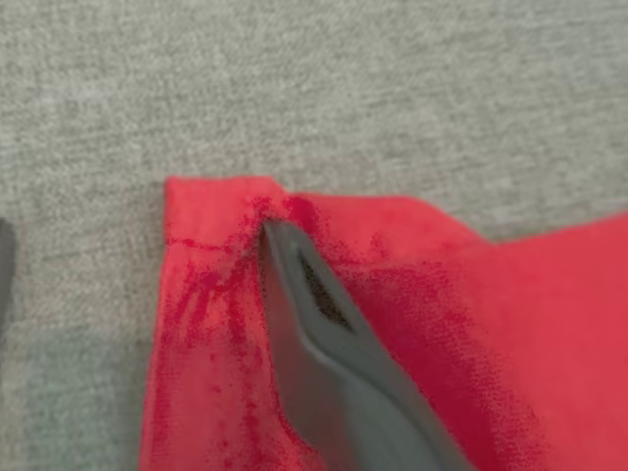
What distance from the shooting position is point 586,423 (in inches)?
4.04

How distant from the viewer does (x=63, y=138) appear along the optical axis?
0.09m

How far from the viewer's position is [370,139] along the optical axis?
11.0 centimetres

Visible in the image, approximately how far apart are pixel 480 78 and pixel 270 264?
5.1 centimetres

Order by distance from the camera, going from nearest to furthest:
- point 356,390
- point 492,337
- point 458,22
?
point 356,390
point 492,337
point 458,22

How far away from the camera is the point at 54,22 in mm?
98

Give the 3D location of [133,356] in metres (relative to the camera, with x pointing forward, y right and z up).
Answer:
(0.089, -0.024, -0.017)

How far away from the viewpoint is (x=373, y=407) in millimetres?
77

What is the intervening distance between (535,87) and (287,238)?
0.05 meters

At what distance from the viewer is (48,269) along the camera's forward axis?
8.7cm

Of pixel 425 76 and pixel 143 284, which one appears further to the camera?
pixel 425 76

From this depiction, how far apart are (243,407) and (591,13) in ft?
0.31

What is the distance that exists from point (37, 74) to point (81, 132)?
12mm

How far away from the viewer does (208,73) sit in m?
0.10

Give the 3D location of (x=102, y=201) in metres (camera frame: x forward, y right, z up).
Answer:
(0.093, -0.030, 0.005)

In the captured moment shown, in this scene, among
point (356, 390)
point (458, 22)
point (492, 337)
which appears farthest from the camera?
point (458, 22)

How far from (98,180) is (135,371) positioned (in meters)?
0.03

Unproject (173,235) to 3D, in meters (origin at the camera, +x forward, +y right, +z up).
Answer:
(0.093, -0.019, 0.000)

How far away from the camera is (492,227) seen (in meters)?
0.11

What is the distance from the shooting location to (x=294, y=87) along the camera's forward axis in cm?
10.8

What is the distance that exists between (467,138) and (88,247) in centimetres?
6.2

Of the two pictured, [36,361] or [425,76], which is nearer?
[36,361]
